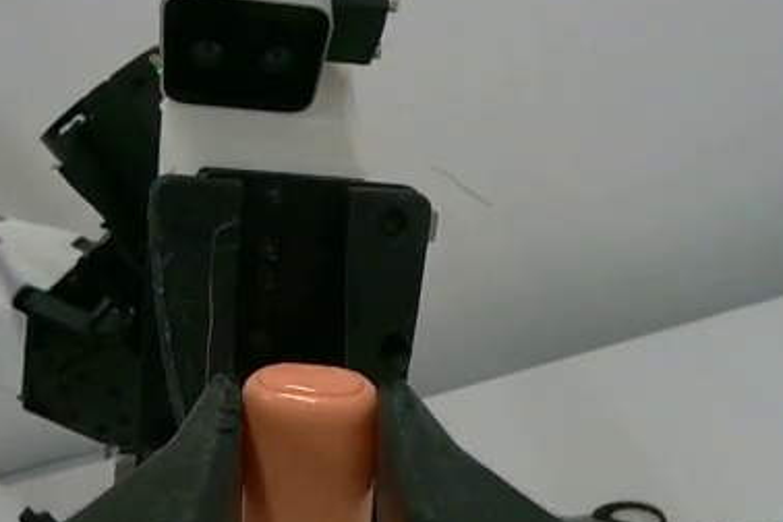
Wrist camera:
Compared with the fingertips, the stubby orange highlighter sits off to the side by 1 millimeter left.
